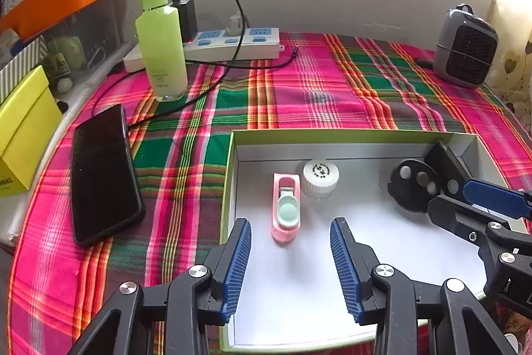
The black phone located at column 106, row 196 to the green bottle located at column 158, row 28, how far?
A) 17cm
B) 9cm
A

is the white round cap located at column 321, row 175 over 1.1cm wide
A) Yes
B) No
A

